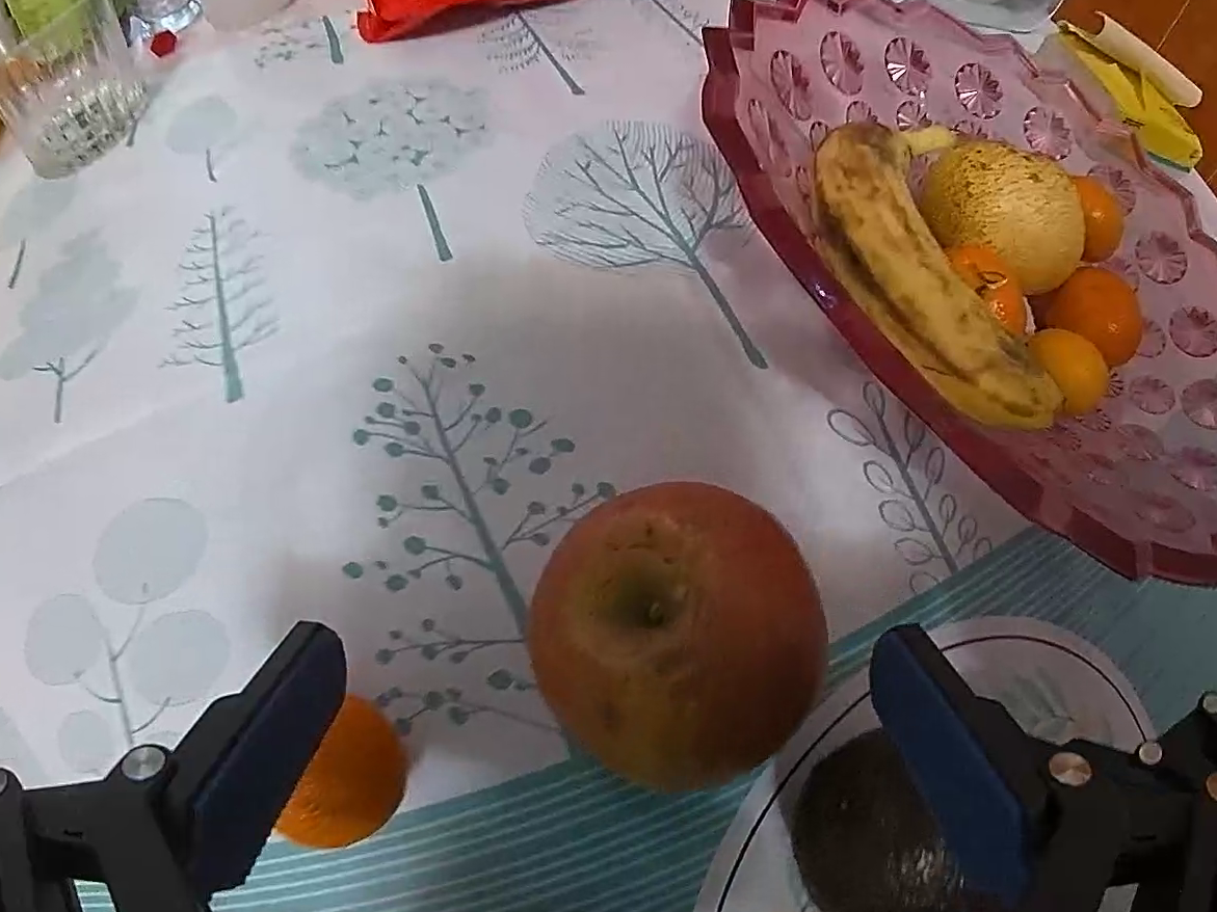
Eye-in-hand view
Viewed upside down, would the red apple look higher in the photo than the banana?
yes
If some code reports x(the melon-like fruit @ 1010,214) < x(the red apple) for this photo, which way across the image, left or right, does its x-axis run?
left
If this picture were rotated 180 degrees, would the melon-like fruit @ 1010,214 end up to the right or left of the red apple?
left
If you ran a tape measure from the lens to each object, which of the melon-like fruit @ 1010,214 or the red apple would give the smaller reading?
the red apple
